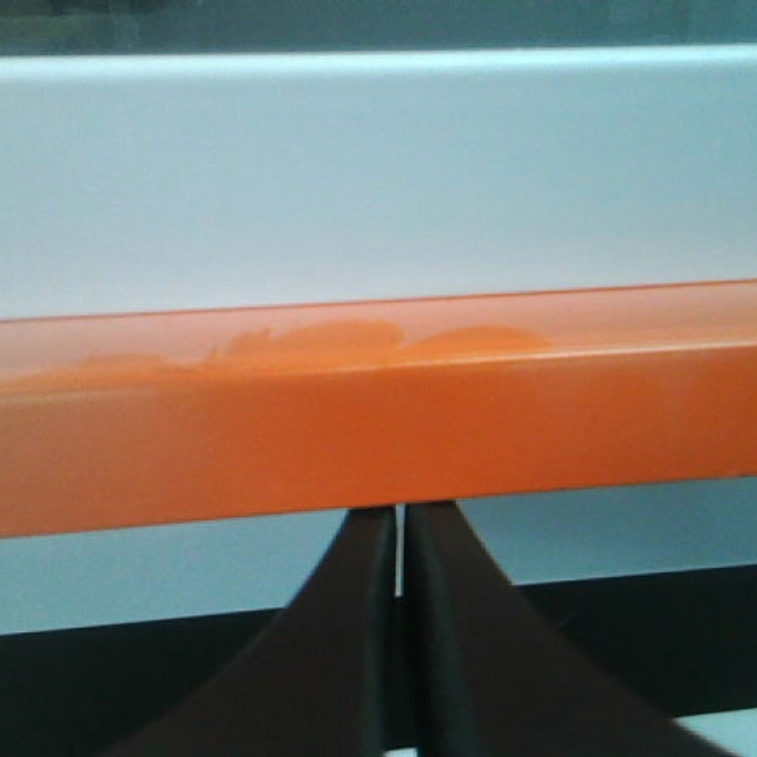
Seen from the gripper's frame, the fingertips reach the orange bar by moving 1.7 in to the left, 1.0 in up and 0.4 in back.
